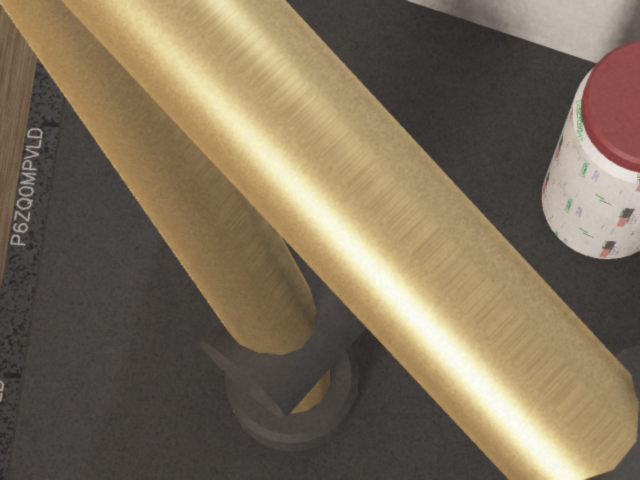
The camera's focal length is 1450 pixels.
Query: What's the distance from my viewpoint to the surface at <584, 329>?
Result: 37.5 centimeters
Query: From the camera's point of view, which is nearer: the surface at <252, 423> or the surface at <342, 273>?
Result: the surface at <342, 273>
Query: How far back from the lens is the surface at <481, 473>?
Result: 80.4 centimeters
Query: Does the surface at <243, 143> or the surface at <189, 143> sit farther from the camera?
Result: the surface at <189, 143>
Query: Report the point-to-point distance between the surface at <189, 143> and the surface at <300, 39>.
Result: 17.2 centimeters
Query: distance from camera to the surface at <300, 39>?
Result: 36.3 centimeters
